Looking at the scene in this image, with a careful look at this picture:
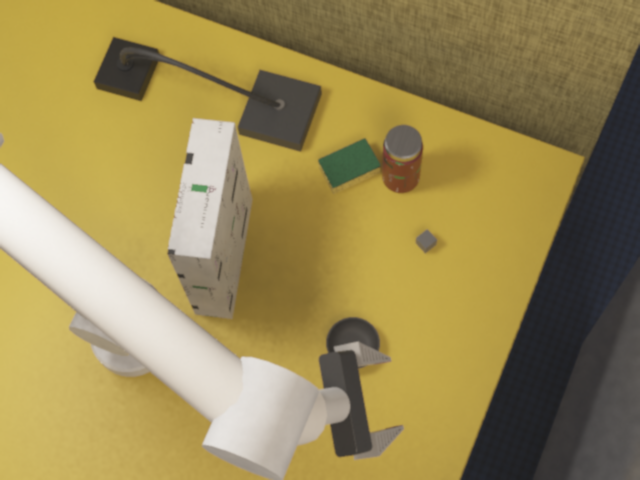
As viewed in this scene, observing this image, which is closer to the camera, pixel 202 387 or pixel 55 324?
pixel 202 387

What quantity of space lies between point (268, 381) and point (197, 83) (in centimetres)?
86.9

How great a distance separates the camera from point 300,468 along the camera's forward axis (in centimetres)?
167.3

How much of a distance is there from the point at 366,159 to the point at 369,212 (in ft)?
0.281

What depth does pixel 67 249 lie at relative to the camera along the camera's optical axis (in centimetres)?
119.4

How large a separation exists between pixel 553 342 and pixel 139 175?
1220 mm

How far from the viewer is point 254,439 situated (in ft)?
3.752

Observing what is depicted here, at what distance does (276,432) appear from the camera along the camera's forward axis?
1.153 metres

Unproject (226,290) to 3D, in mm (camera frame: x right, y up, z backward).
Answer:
(-139, -75, -1673)

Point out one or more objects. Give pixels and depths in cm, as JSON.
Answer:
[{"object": "jar", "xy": [402, 158], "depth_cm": 170.5}, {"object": "block", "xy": [426, 241], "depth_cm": 177.1}]

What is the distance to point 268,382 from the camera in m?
1.165

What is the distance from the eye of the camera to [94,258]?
1.198 metres

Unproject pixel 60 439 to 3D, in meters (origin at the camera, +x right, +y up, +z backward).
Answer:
(-0.391, -0.301, -1.702)

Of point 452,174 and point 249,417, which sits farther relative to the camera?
point 452,174

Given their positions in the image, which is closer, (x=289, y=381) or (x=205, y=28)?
(x=289, y=381)

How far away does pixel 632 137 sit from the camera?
2.848 metres

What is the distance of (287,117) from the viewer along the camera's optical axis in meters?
1.849

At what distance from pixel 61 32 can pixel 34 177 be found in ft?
0.908
